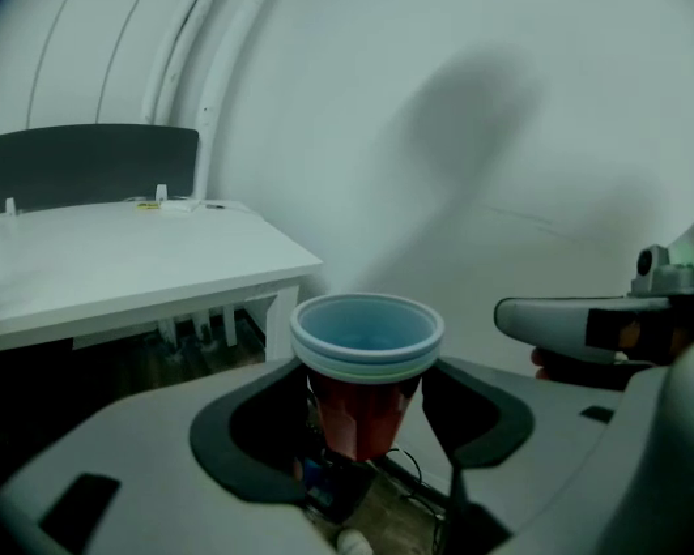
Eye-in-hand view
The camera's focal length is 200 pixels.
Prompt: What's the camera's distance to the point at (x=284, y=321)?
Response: 460 mm

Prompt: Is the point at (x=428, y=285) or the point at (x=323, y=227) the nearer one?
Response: the point at (x=428, y=285)

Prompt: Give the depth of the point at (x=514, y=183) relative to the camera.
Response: 246 mm

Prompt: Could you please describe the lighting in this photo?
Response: Dim, with a greenish tint

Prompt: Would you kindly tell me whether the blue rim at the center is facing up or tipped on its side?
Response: Upright, facing up

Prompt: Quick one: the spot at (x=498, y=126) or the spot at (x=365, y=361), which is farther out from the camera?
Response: the spot at (x=498, y=126)

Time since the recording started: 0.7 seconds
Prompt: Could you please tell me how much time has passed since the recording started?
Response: 0.7 seconds have passed since the recording started.

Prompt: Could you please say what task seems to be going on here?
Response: Gripping and holding stacked cups

